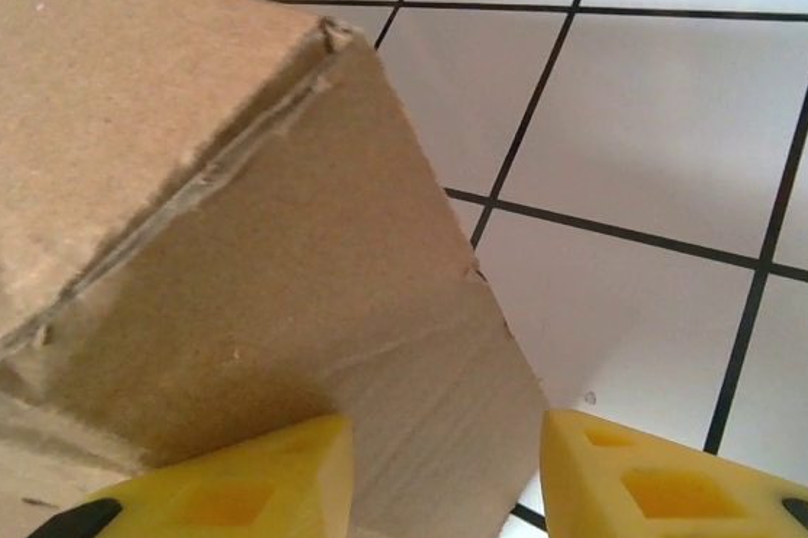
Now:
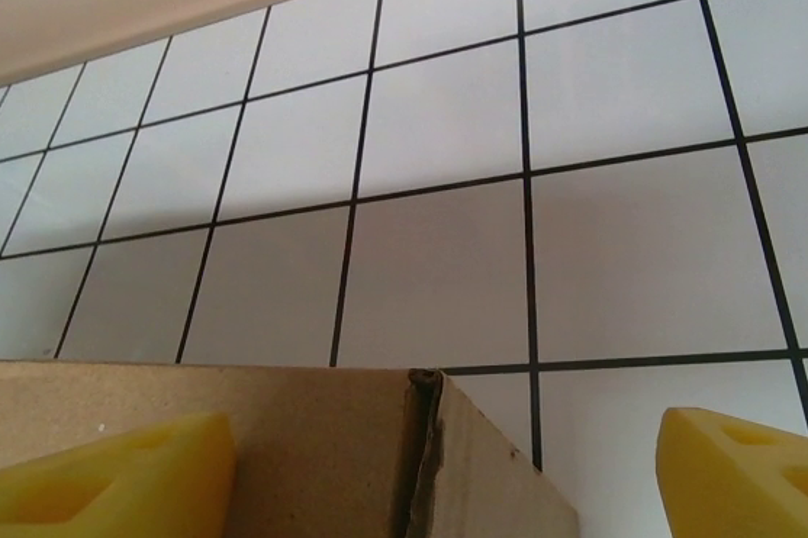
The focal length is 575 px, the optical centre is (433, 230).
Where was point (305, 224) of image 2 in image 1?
[507, 22]
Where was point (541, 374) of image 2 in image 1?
[777, 278]
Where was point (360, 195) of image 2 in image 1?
[584, 2]
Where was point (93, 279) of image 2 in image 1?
hidden
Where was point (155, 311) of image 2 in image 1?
hidden
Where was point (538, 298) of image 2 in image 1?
[804, 181]
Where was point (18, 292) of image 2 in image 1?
hidden
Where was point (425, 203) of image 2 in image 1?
[672, 27]
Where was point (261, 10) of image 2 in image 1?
out of view
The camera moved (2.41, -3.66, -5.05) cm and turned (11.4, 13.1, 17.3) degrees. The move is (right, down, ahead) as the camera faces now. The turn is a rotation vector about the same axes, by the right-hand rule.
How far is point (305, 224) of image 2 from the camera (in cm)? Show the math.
Match in image 1: (507, 22)
Lens distortion: small
With the camera's turn undone = (507, 22) rotated by (-11.4, -13.1, -17.3) degrees = (330, 149)
Shift in y = 149 - 224 = -75 px
Pixels from centre = 149 - 230 = -81 px
Depth = (focal length * move down - pixels from centre * move ahead) / shift = (575 * (-3.66) - (-81) * (-5.05)) / (-75) = (-2104.5 - 409.05) / (-75) = -2513.55 / (-75) = 33.5 cm
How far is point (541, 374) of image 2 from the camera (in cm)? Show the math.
Match in image 1: (777, 278)
Lens distortion: small
With the camera's turn undone = (777, 278) rotated by (-11.4, -13.1, -17.3) degrees = (638, 305)
Shift in x = 638 - 541 = 97 px
Pixels from centre = 638 - 433 = 205 px
Depth = (focal length * move right - pixels from centre * move ahead) / shift = (575 * 2.41 - 205 * (-5.05)) / 97 = (1385.75 - (-1035.25)) / 97 = 2421 / 97 = 25.0 cm
